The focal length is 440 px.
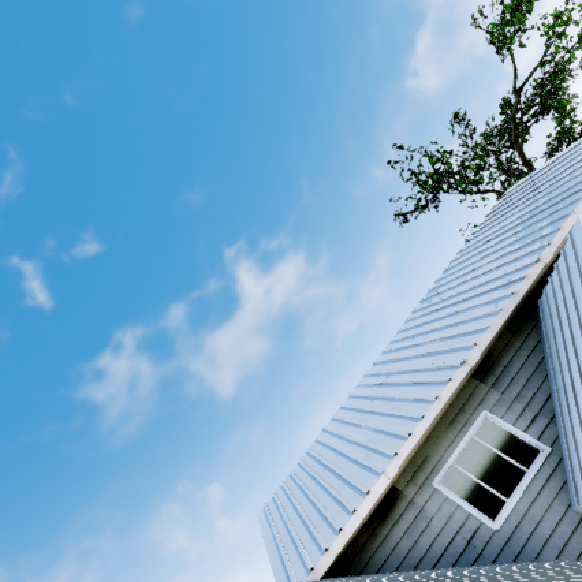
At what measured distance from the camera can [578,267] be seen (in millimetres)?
7824

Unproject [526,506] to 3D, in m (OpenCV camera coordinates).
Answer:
(4.56, 4.25, 8.49)

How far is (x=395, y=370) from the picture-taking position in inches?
514

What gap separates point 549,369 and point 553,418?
103 cm

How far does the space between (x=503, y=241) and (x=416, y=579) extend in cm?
1114

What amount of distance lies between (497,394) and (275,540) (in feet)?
22.1

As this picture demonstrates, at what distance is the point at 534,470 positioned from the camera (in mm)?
8785

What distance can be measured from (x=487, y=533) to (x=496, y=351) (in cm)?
388

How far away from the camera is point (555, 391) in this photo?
29.8ft

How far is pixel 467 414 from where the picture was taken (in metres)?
9.65

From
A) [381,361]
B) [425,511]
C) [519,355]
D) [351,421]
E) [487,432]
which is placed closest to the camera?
[425,511]

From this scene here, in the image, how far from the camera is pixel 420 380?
10863mm

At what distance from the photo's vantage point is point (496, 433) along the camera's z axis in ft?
30.7

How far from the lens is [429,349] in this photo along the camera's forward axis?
12165mm

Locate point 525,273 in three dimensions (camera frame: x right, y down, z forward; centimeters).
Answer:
(523, -29, 1038)

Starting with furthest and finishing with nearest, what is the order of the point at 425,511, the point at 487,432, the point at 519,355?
the point at 519,355 → the point at 487,432 → the point at 425,511

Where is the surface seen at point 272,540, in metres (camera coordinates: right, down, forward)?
(-0.52, 6.85, 11.26)

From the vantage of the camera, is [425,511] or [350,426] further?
[350,426]

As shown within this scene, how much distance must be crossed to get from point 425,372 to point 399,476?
284cm

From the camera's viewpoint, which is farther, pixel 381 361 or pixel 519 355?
pixel 381 361

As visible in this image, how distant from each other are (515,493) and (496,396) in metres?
2.00

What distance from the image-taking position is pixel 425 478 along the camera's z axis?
916cm

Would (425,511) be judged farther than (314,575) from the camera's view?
Yes
